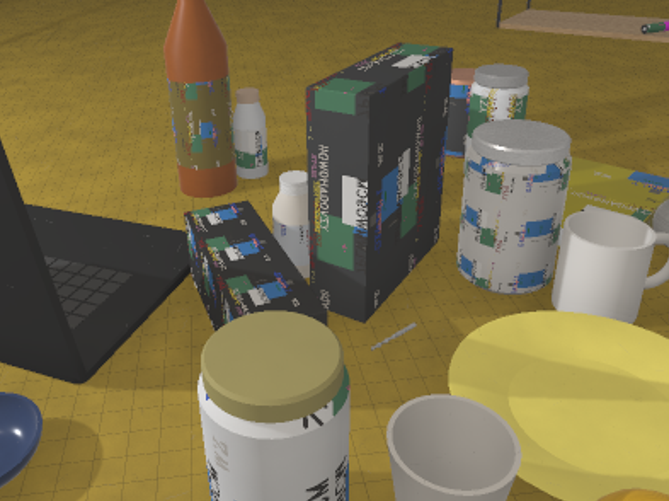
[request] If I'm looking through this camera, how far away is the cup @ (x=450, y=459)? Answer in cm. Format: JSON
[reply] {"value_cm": 41.2}
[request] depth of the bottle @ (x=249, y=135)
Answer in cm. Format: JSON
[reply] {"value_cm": 82.3}
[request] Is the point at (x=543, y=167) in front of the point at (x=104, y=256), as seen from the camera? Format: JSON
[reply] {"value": true}
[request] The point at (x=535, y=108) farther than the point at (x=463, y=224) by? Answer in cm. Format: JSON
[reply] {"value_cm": 47.5}
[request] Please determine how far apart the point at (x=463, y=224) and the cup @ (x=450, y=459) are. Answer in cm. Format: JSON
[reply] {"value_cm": 26.3}
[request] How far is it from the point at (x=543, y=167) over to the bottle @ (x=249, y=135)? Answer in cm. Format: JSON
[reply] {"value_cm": 39.8}
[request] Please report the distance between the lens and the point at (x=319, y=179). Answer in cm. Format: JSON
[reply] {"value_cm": 53.5}
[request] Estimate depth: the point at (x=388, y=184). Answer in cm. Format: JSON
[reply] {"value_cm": 55.1}
